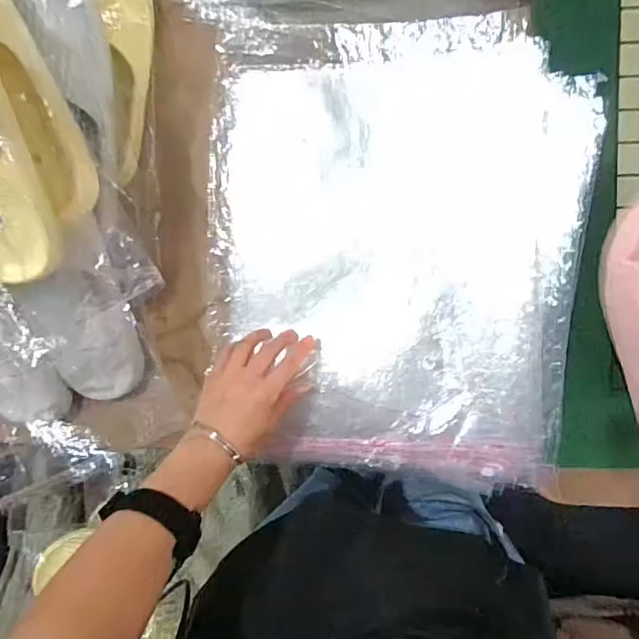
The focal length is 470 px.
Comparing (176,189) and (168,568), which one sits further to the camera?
(176,189)

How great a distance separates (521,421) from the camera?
0.45 m

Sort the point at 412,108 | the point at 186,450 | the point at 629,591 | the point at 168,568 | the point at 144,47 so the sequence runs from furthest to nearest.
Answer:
the point at 629,591
the point at 144,47
the point at 412,108
the point at 186,450
the point at 168,568

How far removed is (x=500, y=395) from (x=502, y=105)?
274mm

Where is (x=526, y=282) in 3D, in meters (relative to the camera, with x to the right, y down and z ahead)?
(0.201, -0.035, 0.441)

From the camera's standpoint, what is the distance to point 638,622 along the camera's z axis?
71.1cm

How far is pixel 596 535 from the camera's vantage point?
79.6cm

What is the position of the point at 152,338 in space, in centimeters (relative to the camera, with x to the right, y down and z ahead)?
(-17.4, 2.1, 51.5)

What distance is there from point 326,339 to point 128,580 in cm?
26.9

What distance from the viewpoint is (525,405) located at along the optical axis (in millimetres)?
448

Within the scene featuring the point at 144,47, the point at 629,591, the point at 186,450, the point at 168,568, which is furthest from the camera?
the point at 629,591

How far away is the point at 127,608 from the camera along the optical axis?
30.2cm

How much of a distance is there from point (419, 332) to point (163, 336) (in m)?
0.27

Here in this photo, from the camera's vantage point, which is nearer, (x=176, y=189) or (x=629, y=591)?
(x=176, y=189)

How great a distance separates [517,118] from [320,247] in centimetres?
22.2

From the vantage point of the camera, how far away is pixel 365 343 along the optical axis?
1.601 ft

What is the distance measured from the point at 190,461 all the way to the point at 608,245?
0.38 meters

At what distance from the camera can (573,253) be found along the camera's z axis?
0.44 m

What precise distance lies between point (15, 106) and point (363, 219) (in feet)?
0.96

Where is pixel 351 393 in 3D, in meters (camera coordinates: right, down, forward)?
(0.035, 0.077, 0.489)

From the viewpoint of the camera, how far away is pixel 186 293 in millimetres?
535

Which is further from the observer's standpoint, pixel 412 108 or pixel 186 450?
pixel 412 108

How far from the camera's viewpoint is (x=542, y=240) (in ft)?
1.43
